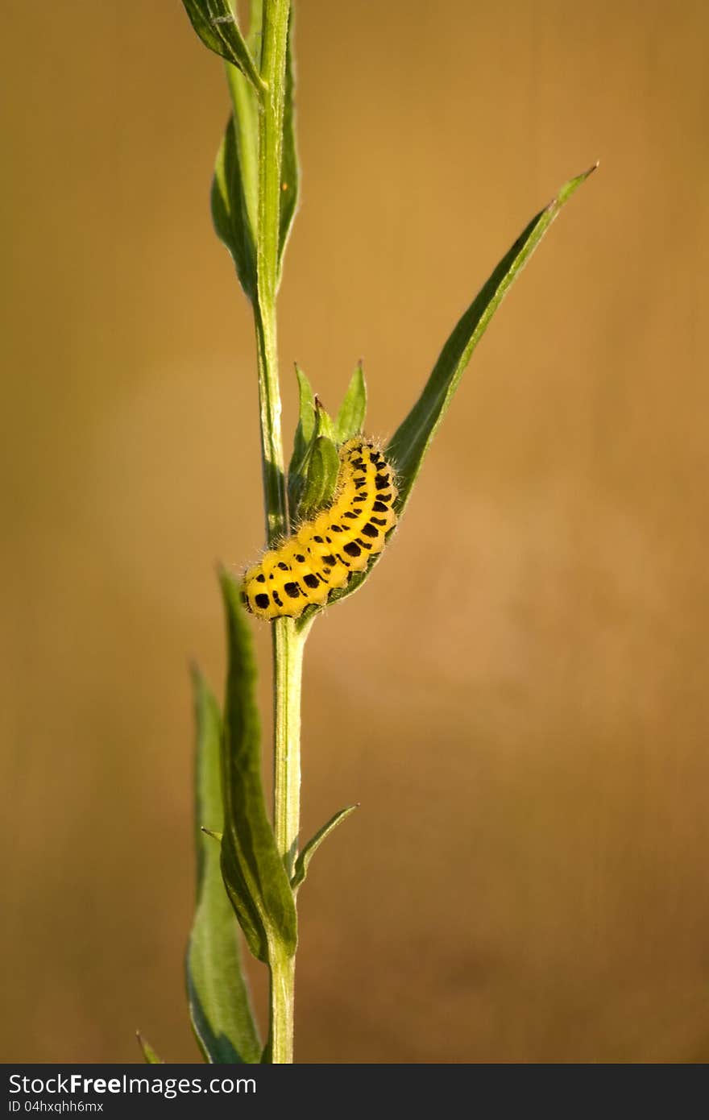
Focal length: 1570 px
Prompt: what depth is the caterpillar body segment at
Response: About 135 mm.

Prompt: what depth is pixel (284, 938) at
Response: About 126 mm.

Prompt: what depth is the green leaf at (451, 372) at
Response: About 129 mm.

Prompt: what depth is pixel (263, 927) at
Response: About 125 mm.

